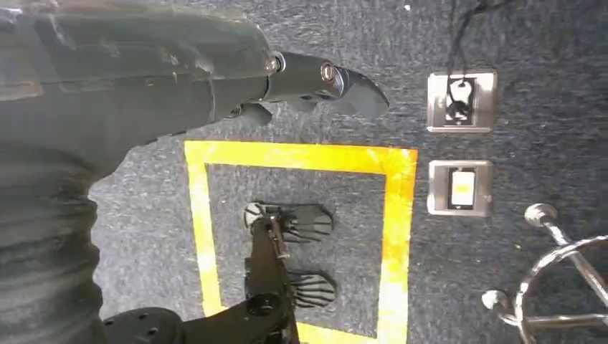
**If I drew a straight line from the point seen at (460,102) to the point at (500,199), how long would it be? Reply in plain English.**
Measured in 3D, the distance from the point seen at (460,102) to the point at (500,199) is 18.2 cm.

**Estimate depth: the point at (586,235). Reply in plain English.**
The z-distance from the camera to the point at (586,235) is 50.4 cm.

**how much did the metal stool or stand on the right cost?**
i can't tell what it cost from a photo.

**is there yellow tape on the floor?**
yes, there's yellow tape stuck to the floor.

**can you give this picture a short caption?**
a black robot hand hovers over a grey carpet with a taped outline and two small metal trays.

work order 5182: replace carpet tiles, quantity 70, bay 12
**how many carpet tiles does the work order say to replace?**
it says to replace 70 carpet tiles.

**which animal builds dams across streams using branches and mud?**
a beaver

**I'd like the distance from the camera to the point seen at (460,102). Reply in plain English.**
The distance between the lens and the point seen at (460,102) is 52.1 cm.

